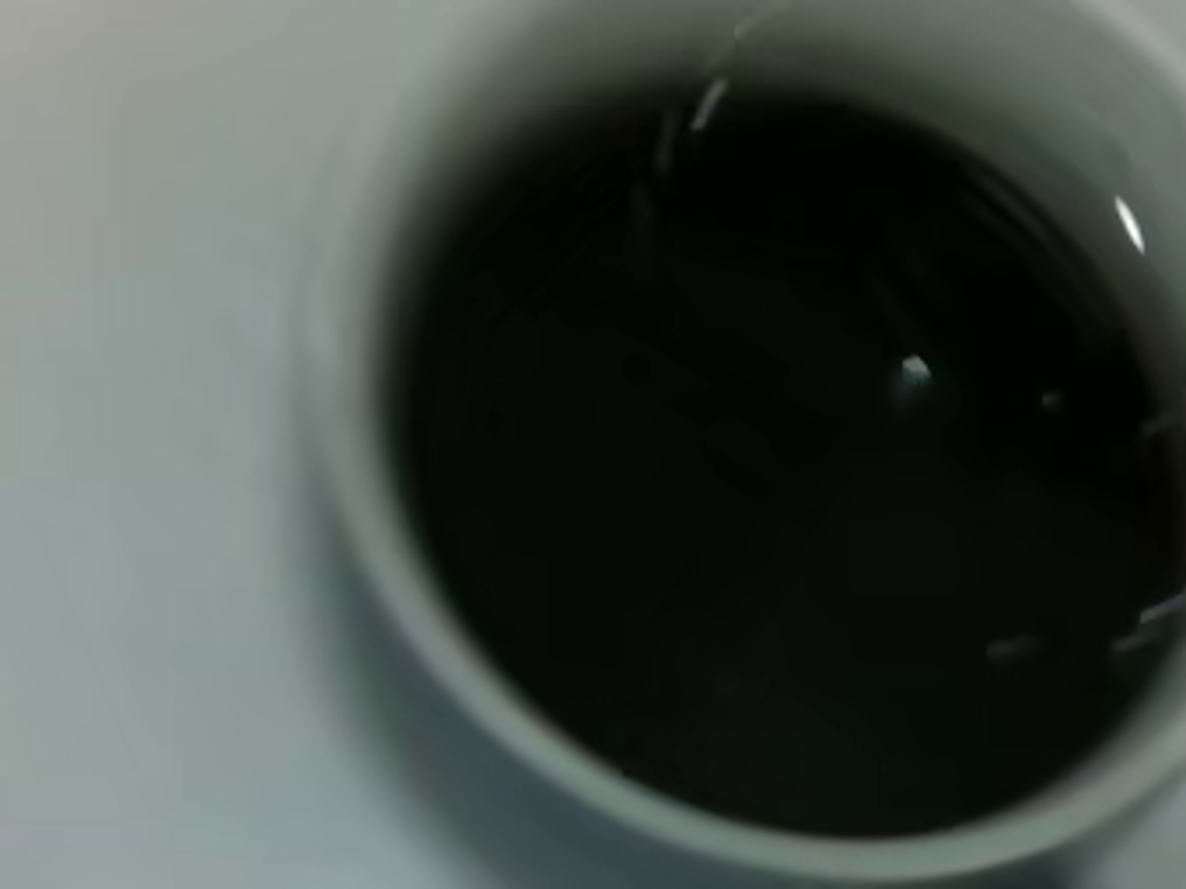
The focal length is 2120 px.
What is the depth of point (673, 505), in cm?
27.0
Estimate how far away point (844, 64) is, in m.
0.273
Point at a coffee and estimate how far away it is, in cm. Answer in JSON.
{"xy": [799, 449], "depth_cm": 27.2}
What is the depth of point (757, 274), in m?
0.275
